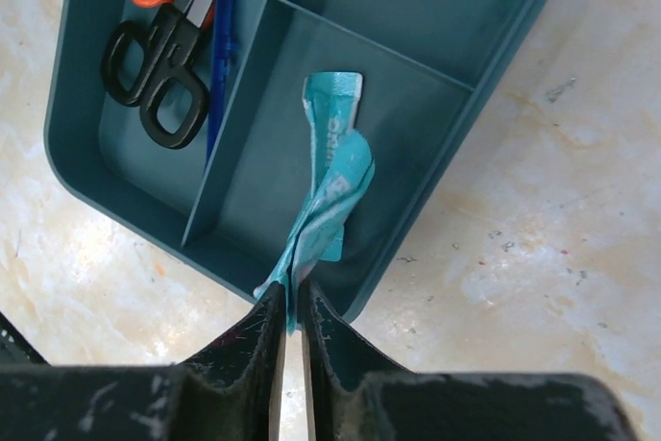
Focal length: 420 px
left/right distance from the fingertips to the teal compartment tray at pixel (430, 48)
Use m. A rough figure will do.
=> Close to 0.05 m to the right.
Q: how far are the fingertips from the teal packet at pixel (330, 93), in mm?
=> Looks like 76 mm.
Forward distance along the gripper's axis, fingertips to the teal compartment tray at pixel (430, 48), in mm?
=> 64 mm from the fingertips.
